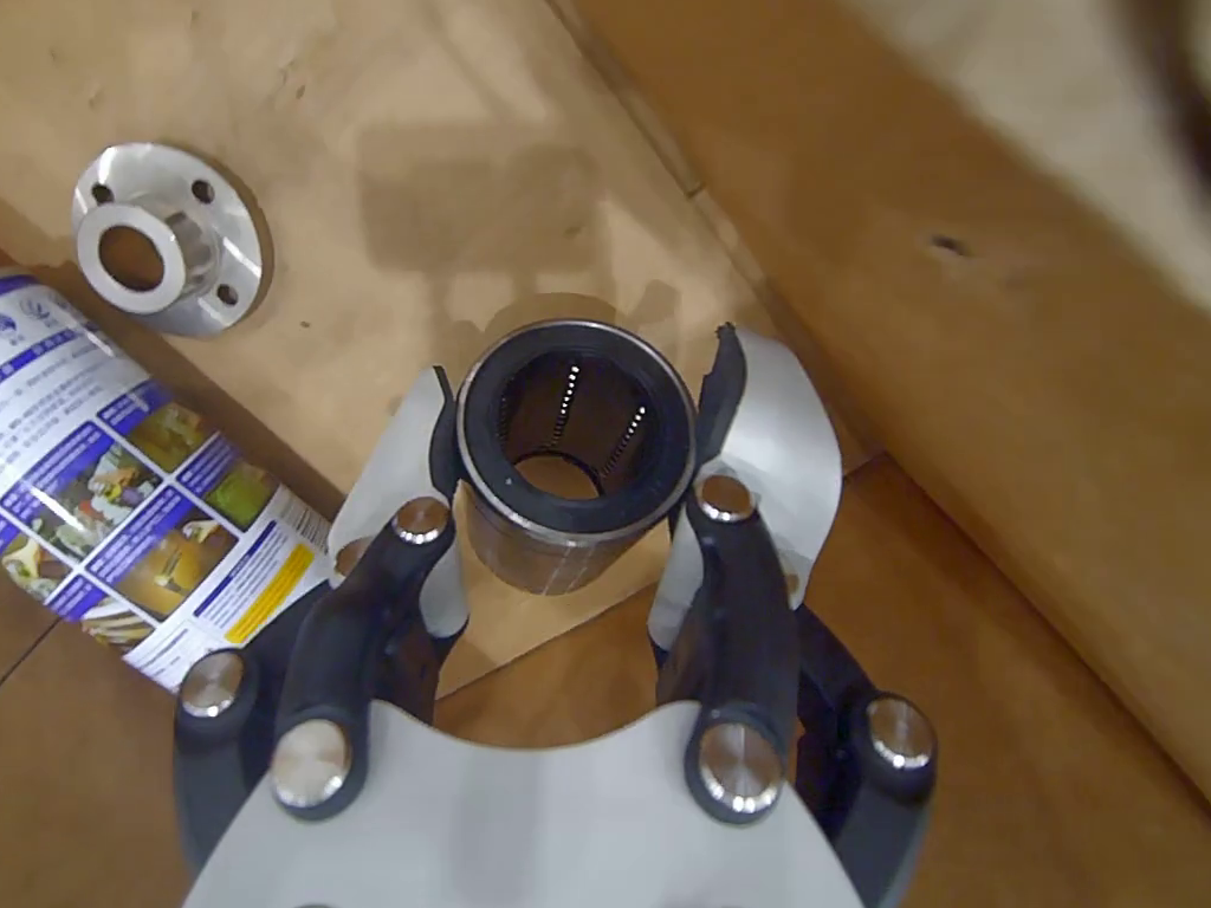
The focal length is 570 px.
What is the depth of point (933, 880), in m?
0.100
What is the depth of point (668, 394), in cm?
10.2
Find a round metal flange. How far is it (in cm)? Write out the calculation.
Location: (183, 208)
Edge pixels: (76, 185), (259, 291)
Span in pixels = √((259 - 76)² + (291 - 185)²) = 211 px
True span ≈ 5.8 cm
Depth = focal length × true span / span in pixels = 570 × 5.8 / 211 = 15.7 cm
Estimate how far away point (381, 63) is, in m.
0.143
